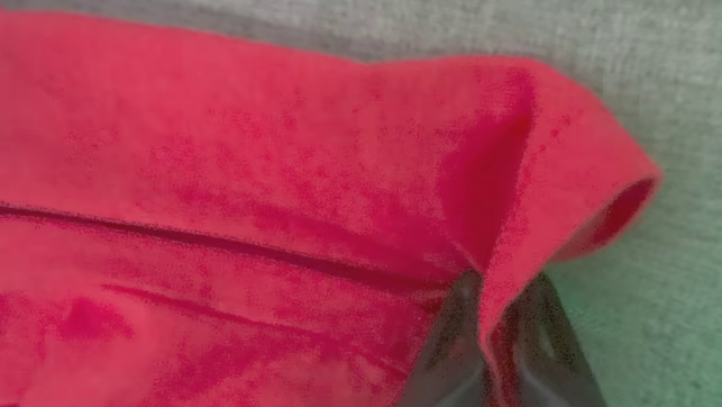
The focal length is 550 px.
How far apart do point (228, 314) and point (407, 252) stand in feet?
0.110

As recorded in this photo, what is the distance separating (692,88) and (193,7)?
0.262ft

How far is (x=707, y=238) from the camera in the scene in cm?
6.6

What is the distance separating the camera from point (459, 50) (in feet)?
0.255

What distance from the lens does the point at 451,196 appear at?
82mm

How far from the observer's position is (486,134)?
0.251 ft

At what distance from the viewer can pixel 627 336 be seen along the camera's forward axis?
75mm

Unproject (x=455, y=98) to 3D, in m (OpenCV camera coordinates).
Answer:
(0.013, -0.015, 0.077)

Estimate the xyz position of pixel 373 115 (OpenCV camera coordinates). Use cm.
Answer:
(0.2, -1.3, 8.4)

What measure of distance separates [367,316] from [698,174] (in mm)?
57

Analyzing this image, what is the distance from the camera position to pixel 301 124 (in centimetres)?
9.0

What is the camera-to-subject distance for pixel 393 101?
3.22 inches

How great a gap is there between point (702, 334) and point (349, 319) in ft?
0.182

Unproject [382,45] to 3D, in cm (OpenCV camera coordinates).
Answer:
(0.3, -2.3, 8.4)

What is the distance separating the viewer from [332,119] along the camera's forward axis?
0.087 m

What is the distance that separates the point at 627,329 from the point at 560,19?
4.5 cm

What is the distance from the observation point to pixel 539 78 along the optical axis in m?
0.070

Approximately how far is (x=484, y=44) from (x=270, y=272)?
2.08 inches
